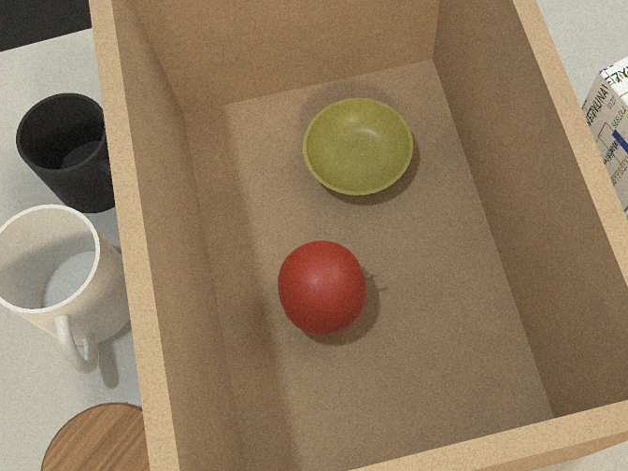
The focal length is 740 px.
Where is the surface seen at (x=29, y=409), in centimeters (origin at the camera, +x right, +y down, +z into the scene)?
(-22.1, 13.6, 59.0)

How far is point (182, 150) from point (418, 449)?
0.990ft

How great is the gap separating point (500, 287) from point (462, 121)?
0.472 ft

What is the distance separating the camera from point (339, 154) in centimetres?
64.6

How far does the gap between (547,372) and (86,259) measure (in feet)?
1.25

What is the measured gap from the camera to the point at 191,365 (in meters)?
0.44

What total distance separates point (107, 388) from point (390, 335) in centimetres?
22.6

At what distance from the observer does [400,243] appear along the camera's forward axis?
0.61 metres

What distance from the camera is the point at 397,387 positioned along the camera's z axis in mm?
571

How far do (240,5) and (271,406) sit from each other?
30.6 centimetres

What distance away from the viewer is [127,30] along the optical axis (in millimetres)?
489

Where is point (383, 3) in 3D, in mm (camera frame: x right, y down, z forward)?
(56, -187, 595)

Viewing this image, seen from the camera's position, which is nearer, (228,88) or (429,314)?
(429,314)

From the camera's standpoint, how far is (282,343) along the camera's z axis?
591 millimetres

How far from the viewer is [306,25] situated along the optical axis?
23.67 inches

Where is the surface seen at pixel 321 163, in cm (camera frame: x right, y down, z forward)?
(0.6, -6.2, 63.9)

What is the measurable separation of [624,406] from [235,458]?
0.28 meters

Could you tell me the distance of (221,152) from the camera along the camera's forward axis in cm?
66.0

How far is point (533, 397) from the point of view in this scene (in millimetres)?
560
